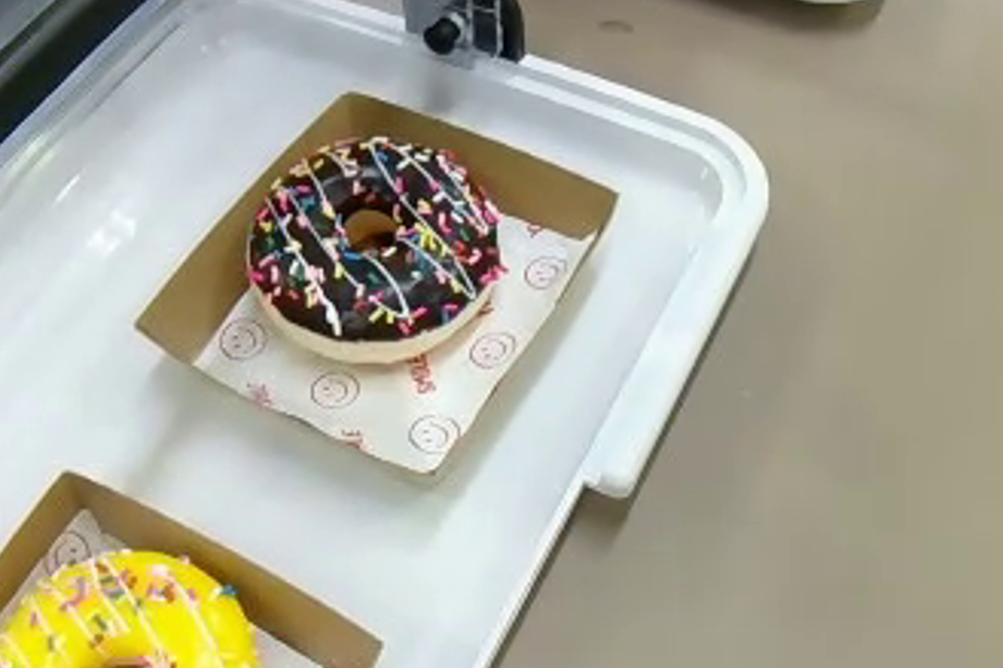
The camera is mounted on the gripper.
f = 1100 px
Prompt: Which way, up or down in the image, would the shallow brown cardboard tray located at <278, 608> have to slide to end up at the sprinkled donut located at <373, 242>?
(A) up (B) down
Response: (A) up

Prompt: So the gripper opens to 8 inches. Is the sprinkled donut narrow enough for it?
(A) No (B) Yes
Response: (B) Yes

